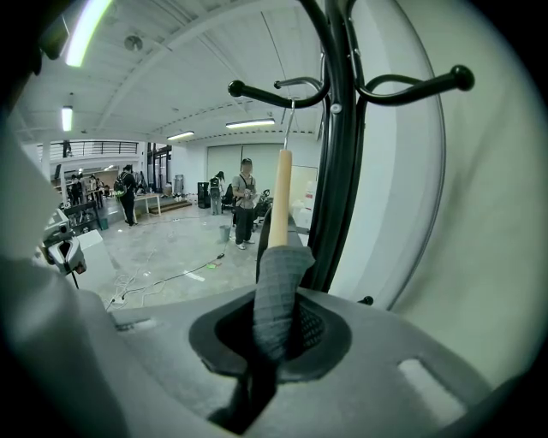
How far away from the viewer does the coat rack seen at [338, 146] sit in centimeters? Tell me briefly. I'd say 11 cm.
